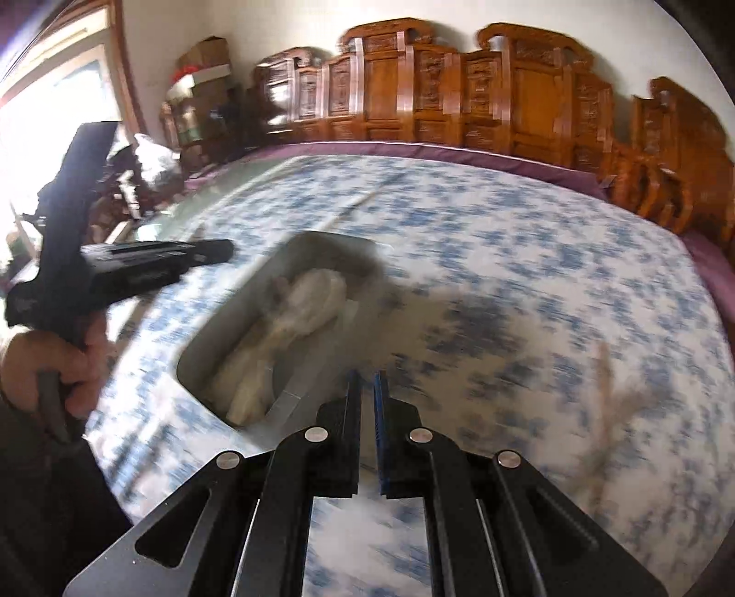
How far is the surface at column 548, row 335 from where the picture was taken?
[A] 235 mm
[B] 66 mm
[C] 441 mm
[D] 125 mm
A
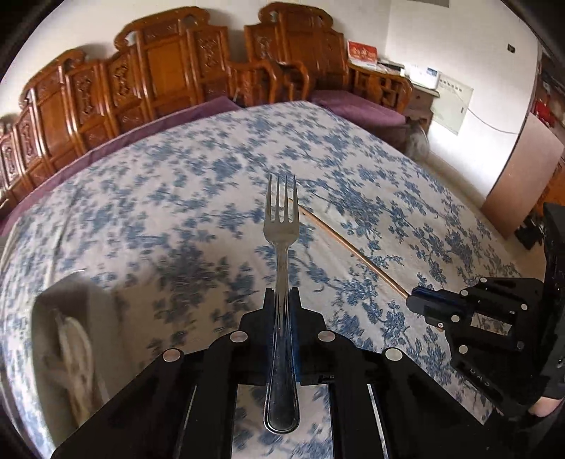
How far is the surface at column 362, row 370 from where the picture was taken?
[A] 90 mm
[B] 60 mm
B
